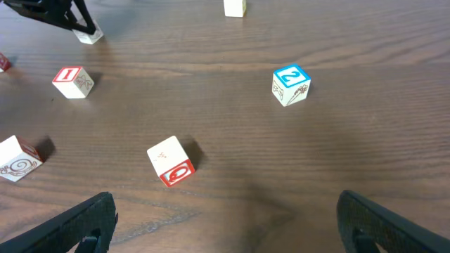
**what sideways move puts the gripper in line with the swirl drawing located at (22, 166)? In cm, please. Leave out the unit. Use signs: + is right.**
-20.8

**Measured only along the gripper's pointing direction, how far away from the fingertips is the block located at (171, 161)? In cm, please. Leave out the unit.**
10.0

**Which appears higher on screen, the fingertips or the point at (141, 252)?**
the fingertips

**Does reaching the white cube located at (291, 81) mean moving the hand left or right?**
right

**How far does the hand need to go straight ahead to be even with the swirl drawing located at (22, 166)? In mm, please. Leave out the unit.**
122

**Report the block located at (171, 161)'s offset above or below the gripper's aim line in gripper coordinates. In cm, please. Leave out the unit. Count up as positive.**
-4.3

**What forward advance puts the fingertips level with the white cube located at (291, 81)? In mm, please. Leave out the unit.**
164

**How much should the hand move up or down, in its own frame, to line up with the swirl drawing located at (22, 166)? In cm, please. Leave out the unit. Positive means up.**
-6.4

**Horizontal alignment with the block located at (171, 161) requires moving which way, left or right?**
left

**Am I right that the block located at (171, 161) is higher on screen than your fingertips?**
yes

